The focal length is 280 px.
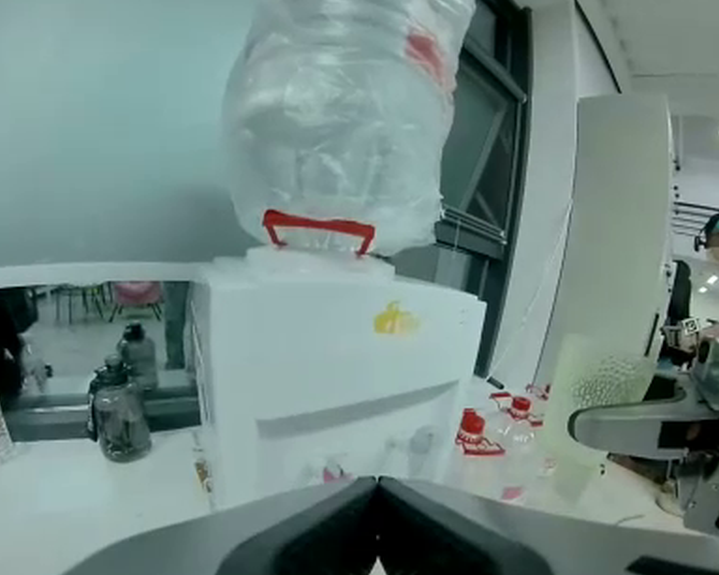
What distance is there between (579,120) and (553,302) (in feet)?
2.952

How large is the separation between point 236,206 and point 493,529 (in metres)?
0.335

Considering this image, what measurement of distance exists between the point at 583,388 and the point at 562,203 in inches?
52.94

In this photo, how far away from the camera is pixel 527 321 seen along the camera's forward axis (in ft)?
4.003

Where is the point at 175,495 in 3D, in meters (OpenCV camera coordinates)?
(-0.375, 0.395, 0.412)

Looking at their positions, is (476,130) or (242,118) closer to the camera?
(242,118)

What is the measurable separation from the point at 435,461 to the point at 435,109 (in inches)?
16.97

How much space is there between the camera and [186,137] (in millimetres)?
664

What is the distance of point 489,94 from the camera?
126.6cm

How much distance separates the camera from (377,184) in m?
0.244

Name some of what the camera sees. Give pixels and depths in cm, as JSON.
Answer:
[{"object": "dispenser", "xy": [334, 390], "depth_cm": 21.3}]

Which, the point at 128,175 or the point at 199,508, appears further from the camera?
the point at 128,175

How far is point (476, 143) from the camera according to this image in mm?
1343

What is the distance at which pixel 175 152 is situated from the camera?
65.5cm

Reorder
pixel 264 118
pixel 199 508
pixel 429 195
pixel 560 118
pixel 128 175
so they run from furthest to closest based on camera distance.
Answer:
pixel 560 118 > pixel 128 175 > pixel 199 508 > pixel 429 195 > pixel 264 118

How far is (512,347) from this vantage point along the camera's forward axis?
1273mm

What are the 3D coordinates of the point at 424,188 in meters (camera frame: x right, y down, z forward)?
(0.061, -0.097, 0.266)

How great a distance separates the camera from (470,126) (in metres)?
1.288
